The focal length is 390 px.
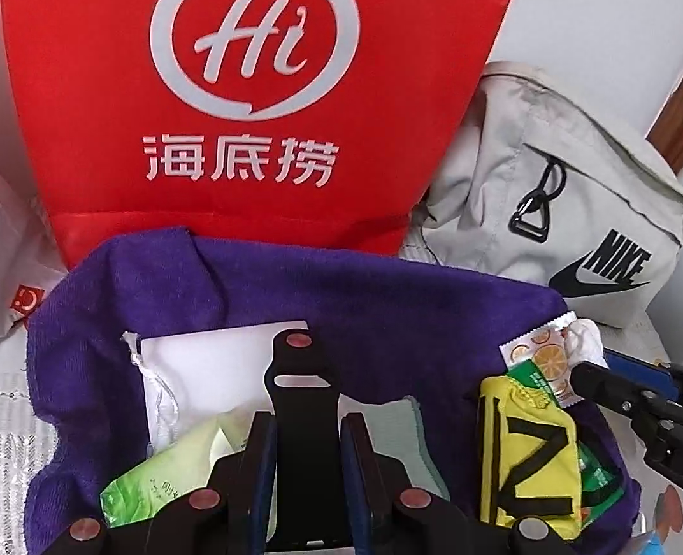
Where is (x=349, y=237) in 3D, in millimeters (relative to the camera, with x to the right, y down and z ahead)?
(5, -24, 241)

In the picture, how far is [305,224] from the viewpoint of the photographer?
22.6 cm

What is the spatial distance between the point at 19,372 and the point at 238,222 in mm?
157

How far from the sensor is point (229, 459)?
9.1 cm

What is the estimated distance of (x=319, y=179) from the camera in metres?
0.203

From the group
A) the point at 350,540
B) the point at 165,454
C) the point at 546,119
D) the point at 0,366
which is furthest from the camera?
the point at 546,119

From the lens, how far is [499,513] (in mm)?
167

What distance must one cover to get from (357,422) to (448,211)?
223mm

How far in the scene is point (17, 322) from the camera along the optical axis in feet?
0.588

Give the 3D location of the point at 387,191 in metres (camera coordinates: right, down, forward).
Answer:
(0.026, -0.049, 0.219)

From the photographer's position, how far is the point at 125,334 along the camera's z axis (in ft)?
0.528

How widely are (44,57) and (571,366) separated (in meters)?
0.298

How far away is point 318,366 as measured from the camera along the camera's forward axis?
14.4cm

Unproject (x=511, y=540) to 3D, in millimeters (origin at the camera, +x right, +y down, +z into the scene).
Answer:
(37, 53, 62)

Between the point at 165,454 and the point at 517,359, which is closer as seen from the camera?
the point at 165,454

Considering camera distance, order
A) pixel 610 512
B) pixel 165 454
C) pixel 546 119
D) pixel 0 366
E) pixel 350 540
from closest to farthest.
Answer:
pixel 350 540 → pixel 165 454 → pixel 0 366 → pixel 610 512 → pixel 546 119

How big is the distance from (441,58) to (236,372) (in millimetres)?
172

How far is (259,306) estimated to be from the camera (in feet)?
0.728

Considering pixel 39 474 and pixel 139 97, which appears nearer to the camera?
pixel 39 474

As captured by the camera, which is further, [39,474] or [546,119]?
[546,119]

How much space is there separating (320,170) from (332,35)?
2.87 inches

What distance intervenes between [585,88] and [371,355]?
1.338ft

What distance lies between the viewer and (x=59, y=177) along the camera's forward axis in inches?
6.32
